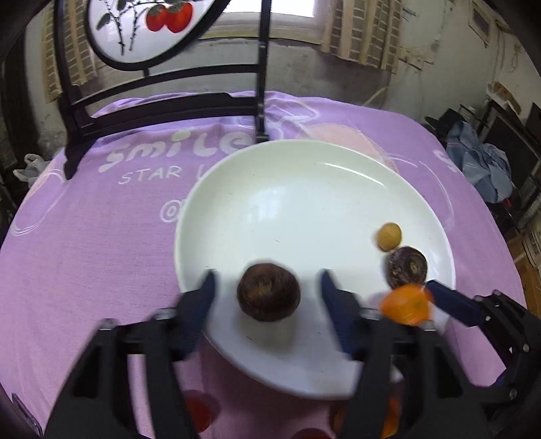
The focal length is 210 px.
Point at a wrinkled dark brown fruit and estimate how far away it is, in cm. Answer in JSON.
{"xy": [267, 290], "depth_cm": 12.7}
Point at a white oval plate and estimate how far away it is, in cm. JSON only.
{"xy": [307, 206], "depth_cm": 20.7}
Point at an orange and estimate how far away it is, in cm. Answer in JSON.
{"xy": [406, 305], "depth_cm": 9.6}
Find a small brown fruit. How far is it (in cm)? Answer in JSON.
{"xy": [389, 235], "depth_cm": 16.4}
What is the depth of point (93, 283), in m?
0.138
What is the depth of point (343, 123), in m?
0.315
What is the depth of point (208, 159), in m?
0.242
